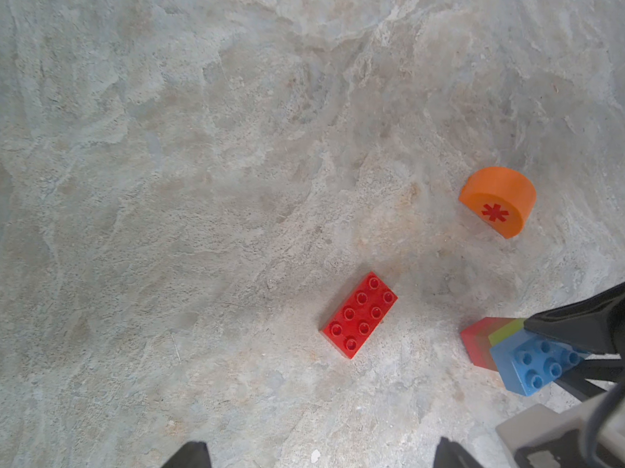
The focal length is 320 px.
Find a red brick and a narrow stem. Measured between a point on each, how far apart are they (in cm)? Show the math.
Red brick: pixel (361, 314), depth ≈ 25.4 cm
Narrow stem: pixel (489, 340), depth ≈ 24.2 cm
Difference across the image ≈ 9.8 cm
Depth difference = 25.4 - 24.2 = 1.2 cm
Distance = √(difference across the image² + depth difference²) = √(9.8² + 1.2²) = 9.9 cm
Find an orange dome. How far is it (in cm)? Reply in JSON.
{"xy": [496, 200], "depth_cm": 28.3}
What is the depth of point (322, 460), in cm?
24.9
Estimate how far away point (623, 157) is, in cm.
35.6
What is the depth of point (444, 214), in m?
0.302
